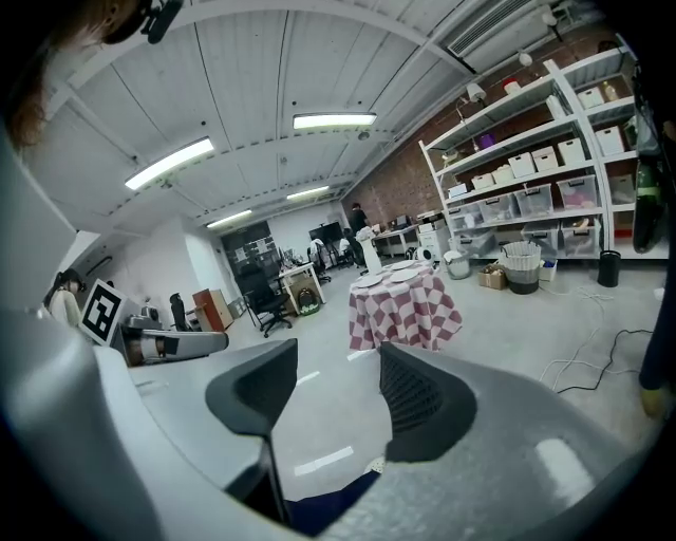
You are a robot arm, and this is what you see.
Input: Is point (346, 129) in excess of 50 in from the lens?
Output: Yes.
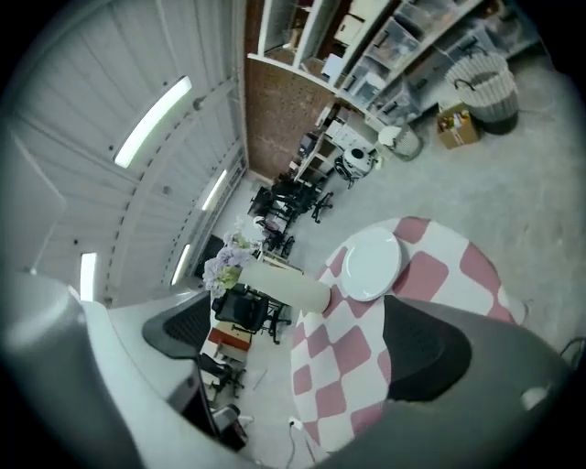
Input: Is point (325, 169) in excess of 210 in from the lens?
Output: No.
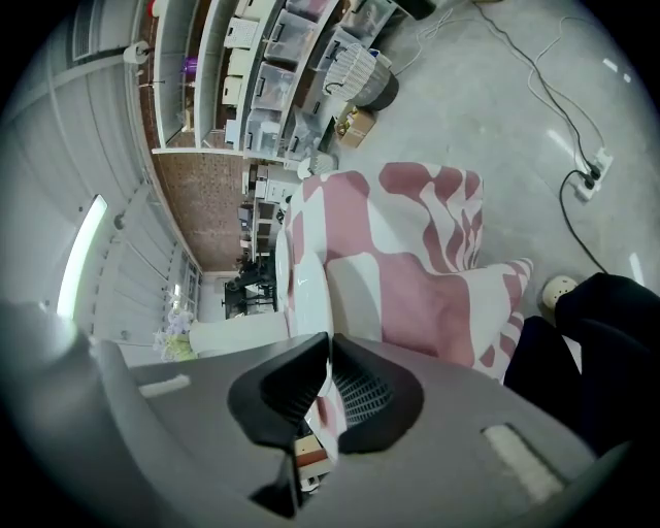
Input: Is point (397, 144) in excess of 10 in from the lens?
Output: Yes.
